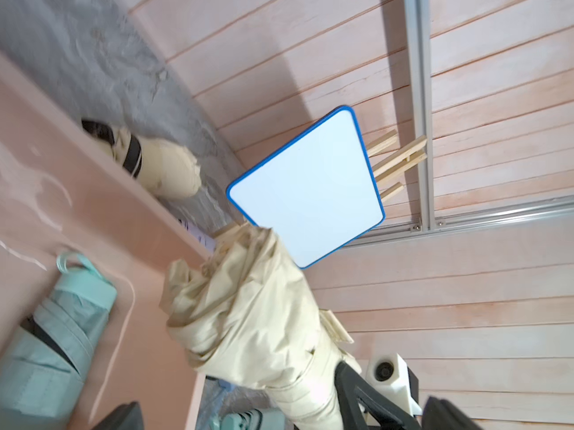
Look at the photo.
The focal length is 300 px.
Query: To set a block down between the held umbrella at [255, 321] and the mint umbrella at [48, 353] in the image, which side of the mint umbrella at [48, 353] should it go on, left or right?
Result: right
Query: With depth measured from the camera, does `depth(the held umbrella at [255, 321]) < depth(the mint umbrella at [48, 353])` hold?
Result: yes
Query: Placing cropped thumbnails of the held umbrella at [255, 321] and the mint umbrella at [48, 353] side by side in their original left-to-right order, which would be at the right end, the mint umbrella at [48, 353] or the held umbrella at [255, 321]?
Result: the held umbrella
Query: Consider two claims. First: the held umbrella at [255, 321] is farther from the lens than the mint umbrella at [48, 353]. Second: the mint umbrella at [48, 353] is farther from the lens than the held umbrella at [255, 321]. Which one is correct, the first claim or the second claim?
Result: the second claim
